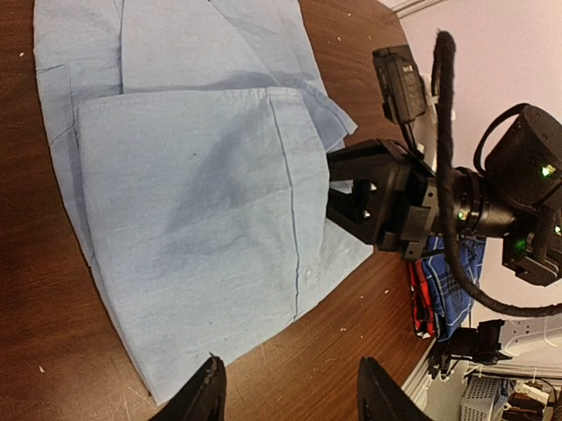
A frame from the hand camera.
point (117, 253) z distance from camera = 14.1 cm
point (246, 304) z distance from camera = 19.2 cm
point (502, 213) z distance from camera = 19.8 cm
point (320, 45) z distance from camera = 32.7 cm
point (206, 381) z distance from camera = 7.4 cm
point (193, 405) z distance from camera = 6.2 cm
